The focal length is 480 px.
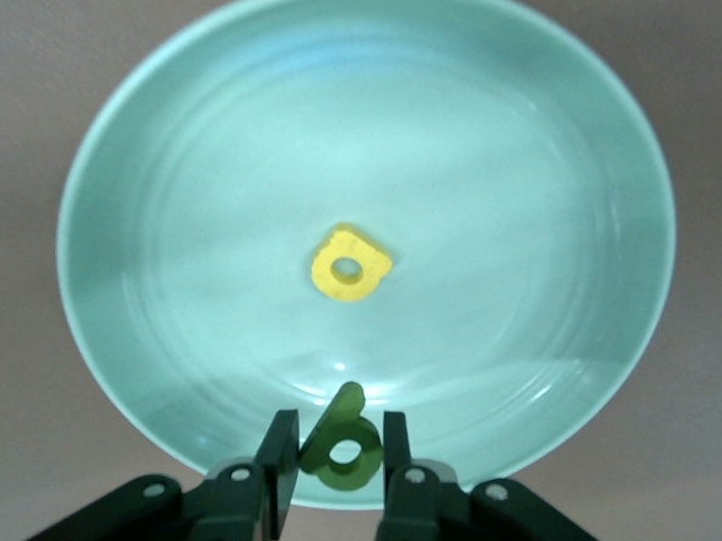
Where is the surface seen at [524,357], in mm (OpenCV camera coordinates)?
(67, 35, 191)

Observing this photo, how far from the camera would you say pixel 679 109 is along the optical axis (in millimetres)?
153

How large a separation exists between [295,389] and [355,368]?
27 mm

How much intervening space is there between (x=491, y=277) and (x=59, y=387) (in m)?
0.18

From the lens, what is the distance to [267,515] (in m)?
0.12

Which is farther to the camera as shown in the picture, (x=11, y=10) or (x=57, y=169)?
(x=57, y=169)

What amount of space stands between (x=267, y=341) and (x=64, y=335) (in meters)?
0.08

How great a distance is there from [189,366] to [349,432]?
0.244 ft

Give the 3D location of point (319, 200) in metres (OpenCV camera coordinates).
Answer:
(-0.014, -0.023, 0.160)

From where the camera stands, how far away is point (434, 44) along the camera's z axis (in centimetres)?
13.0

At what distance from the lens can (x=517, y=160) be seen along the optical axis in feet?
0.50

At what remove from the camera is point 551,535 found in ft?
0.31

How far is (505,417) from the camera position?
0.658 ft

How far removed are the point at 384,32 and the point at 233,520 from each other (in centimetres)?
12.4

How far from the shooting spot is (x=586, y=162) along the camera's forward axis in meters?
0.15

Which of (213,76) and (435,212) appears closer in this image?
(213,76)

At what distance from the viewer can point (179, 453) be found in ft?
0.61

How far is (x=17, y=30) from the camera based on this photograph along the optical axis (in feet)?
0.46

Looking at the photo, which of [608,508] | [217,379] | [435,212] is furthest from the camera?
[608,508]

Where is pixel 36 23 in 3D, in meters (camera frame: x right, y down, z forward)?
(-0.094, -0.071, 0.138)

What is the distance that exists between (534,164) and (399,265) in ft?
0.19

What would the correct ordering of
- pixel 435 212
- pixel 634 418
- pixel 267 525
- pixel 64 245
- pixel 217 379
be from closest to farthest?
1. pixel 267 525
2. pixel 64 245
3. pixel 435 212
4. pixel 217 379
5. pixel 634 418
